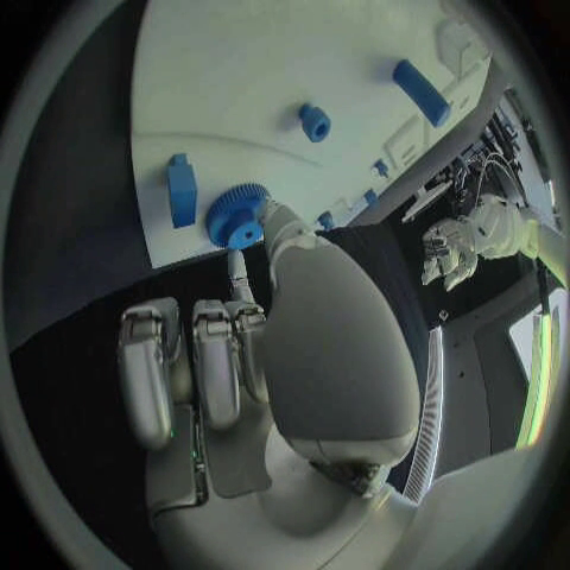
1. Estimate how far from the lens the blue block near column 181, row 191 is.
Roughly 0.060m.
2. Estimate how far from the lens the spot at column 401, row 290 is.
Roughly 1.497m.
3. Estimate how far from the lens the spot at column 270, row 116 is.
Roughly 0.066m.
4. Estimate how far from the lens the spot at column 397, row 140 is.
Roughly 0.129m.
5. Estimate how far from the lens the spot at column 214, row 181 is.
Roughly 0.094m.
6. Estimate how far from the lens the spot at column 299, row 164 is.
Roughly 0.121m.
